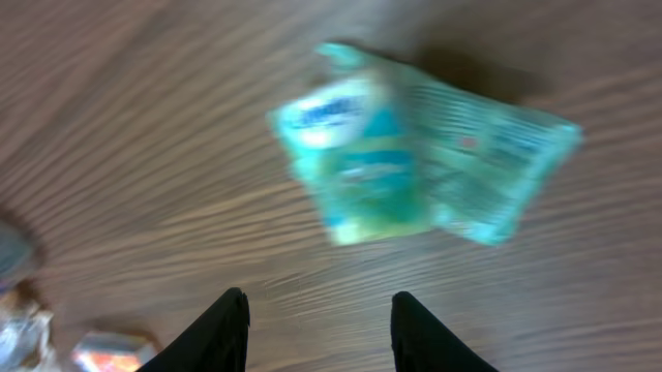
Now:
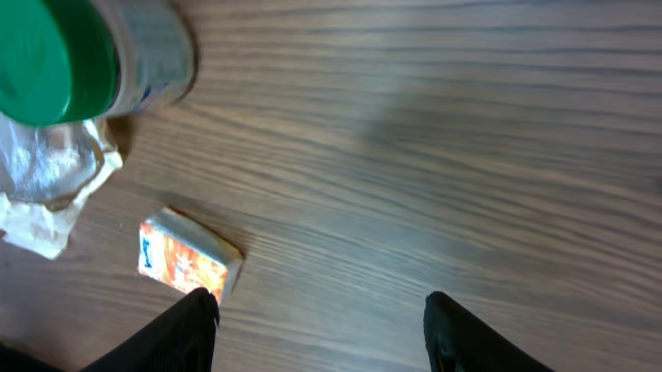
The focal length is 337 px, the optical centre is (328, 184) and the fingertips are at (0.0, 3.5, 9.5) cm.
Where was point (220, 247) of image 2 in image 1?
[131, 341]
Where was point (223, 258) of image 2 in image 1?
[133, 348]
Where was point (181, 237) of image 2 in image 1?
[100, 348]
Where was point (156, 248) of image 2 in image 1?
[88, 365]
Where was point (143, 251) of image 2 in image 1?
[86, 370]
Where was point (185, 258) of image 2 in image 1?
[105, 364]
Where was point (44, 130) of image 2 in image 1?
out of view
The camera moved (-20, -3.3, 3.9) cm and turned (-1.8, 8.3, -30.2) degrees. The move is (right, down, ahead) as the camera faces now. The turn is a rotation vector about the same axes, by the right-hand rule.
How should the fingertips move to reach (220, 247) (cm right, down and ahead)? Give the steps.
Same point in image 1: (131, 341)
Lens distortion: small
Corrected for the turn = (131, 341) rotated by (1.8, -8.3, 30.2) degrees = (5, 200)
Parallax in x = 5 − 220 = -215 px
Pixels from centre = 5 − 328 = -323 px
Depth = (focal length × move right − pixels from centre × move ahead) ÷ parallax = (337 × (-20) − (-323) × 3.9) ÷ (-215) = (-6740 − (-1259.7)) ÷ (-215) = -5480.3 ÷ (-215) = 25.5 cm
Right of the camera = (x − centre x) × depth ÷ focal length = (220 − 328) × 25.5 ÷ 337 = -8.2 cm
Down from the camera = (y − centre y) × depth ÷ focal length = (247 − 184) × 25.5 ÷ 337 = 4.8 cm
From the fingertips = (right, down, depth) − fingertips = (-8.2, 4.8, 25.5) − (0.0, 3.5, 9.5) = (-8.2, 1.3, 16.0) cm
Would the fingertips close on that exact spot? no
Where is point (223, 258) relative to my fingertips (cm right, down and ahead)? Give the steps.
Same point in image 1: (133, 348)
Lens distortion: small
Corrected for the turn = (133, 348) rotated by (1.8, -8.3, 30.2) degrees = (3, 208)
Parallax in x = 3 − 223 = -220 px
Pixels from centre = 3 − 328 = -325 px
Depth = (focal length × move right − pixels from centre × move ahead) ÷ parallax = (337 × (-20) − (-325) × 3.9) ÷ (-220) = (-6740 − (-1267.5)) ÷ (-220) = -5472.5 ÷ (-220) = 24.9 cm
Right of the camera = (x − centre x) × depth ÷ focal length = (223 − 328) × 24.9 ÷ 337 = -7.8 cm
Down from the camera = (y − centre y) × depth ÷ focal length = (258 − 184) × 24.9 ÷ 337 = 5.5 cm
From the fingertips = (right, down, depth) − fingertips = (-7.8, 5.5, 24.9) − (0.0, 3.5, 9.5) = (-7.8, 2.0, 15.4) cm
Would the fingertips close on that exact spot? no
